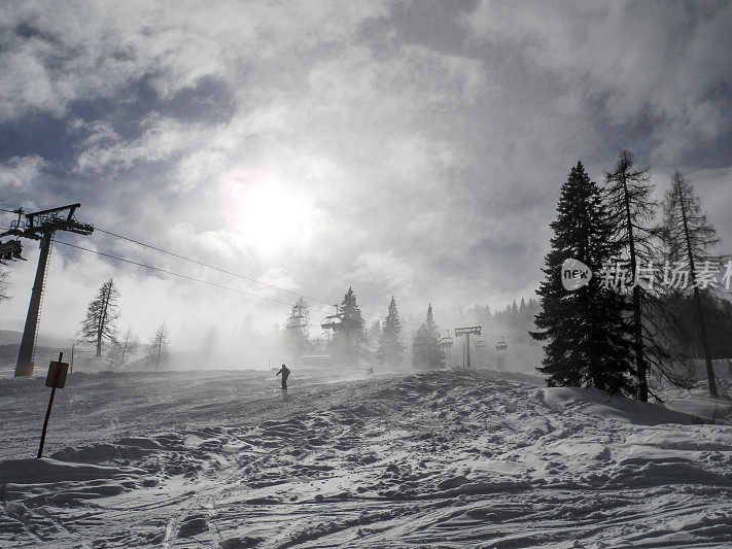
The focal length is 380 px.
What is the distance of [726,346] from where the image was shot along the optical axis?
37.1 metres

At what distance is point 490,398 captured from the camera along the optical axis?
15.4m

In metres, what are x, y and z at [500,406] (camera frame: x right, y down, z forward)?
(5.06, 4.94, 14.02)

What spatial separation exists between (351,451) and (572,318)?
14.4m

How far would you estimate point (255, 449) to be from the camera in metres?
9.57

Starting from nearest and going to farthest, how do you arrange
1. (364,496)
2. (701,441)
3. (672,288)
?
(364,496) < (701,441) < (672,288)

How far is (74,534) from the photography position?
4.98 meters

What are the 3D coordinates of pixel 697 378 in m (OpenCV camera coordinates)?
(33.61, 10.57, 37.37)

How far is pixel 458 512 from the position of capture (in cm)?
542

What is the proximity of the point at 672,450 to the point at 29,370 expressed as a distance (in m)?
31.7

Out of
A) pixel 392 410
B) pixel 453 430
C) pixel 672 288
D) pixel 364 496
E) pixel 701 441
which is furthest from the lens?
pixel 672 288

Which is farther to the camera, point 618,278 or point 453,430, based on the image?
point 618,278

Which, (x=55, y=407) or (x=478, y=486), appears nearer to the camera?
(x=478, y=486)

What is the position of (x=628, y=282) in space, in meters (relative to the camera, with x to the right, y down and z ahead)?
(12.57, 0.41, 17.75)

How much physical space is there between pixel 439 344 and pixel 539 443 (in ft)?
170

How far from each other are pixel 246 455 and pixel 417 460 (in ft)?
13.2

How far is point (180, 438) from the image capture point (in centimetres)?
973

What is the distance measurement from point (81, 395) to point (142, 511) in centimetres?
1661

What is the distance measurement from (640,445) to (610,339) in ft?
38.3

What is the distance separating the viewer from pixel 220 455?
892cm

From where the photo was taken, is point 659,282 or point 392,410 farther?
point 659,282

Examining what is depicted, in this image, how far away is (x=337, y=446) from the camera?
9806 millimetres

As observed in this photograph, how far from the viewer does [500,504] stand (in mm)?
5647
